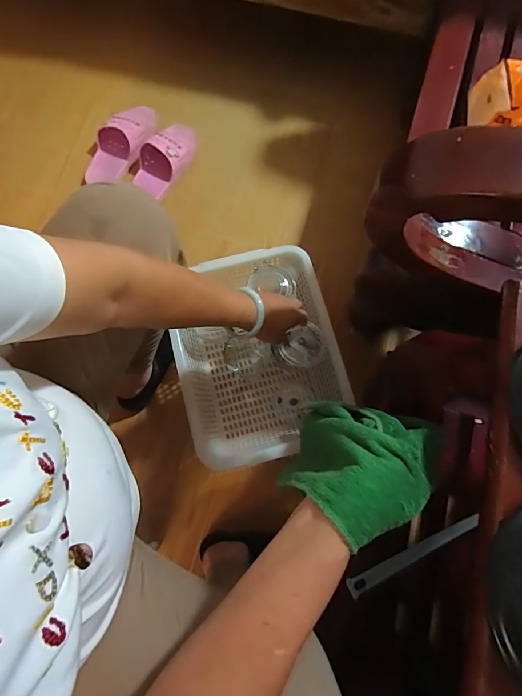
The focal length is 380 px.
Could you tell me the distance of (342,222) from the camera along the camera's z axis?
0.871 meters

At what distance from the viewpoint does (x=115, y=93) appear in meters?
0.987

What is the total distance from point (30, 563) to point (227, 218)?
79.9 centimetres

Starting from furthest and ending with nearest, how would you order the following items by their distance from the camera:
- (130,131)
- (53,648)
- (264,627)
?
(130,131) → (264,627) → (53,648)

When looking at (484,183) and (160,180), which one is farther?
(160,180)

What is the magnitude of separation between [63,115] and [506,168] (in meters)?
1.158

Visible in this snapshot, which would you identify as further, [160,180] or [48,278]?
[160,180]

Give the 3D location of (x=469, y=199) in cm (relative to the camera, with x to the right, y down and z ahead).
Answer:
(18.4, -13.1, 33.5)

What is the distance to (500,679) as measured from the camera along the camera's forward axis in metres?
0.277

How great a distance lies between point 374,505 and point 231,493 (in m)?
0.515

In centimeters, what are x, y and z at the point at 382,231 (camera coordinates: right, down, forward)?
(14.8, -14.2, 46.2)

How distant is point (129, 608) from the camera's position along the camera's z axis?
0.378 m

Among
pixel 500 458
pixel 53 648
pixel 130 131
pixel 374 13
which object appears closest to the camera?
pixel 53 648

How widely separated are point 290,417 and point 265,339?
0.821 feet

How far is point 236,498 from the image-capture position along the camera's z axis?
2.504 feet

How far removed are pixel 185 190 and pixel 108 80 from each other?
394mm

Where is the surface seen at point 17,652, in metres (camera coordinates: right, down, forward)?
(-0.132, 0.166, 0.206)

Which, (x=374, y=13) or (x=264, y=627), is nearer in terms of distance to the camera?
(x=264, y=627)

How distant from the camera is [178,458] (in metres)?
0.784

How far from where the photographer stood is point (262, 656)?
272 mm

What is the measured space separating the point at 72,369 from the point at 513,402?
1.514 feet

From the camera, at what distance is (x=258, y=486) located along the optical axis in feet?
2.529

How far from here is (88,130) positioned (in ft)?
3.443
